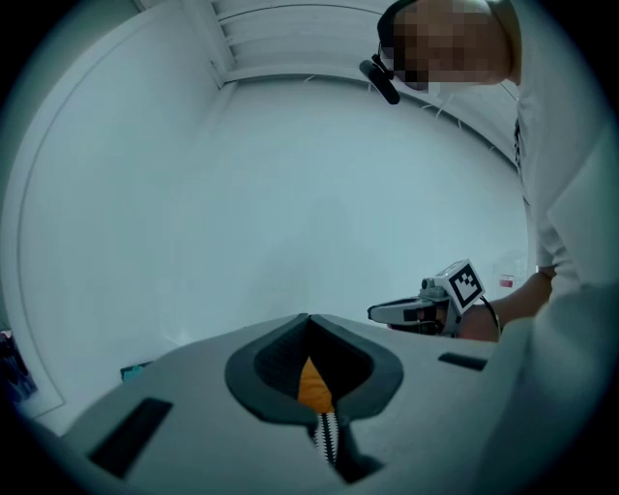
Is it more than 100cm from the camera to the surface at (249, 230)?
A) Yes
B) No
B) No
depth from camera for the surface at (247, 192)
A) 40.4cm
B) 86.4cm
B) 86.4cm
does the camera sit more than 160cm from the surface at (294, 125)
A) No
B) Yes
A) No
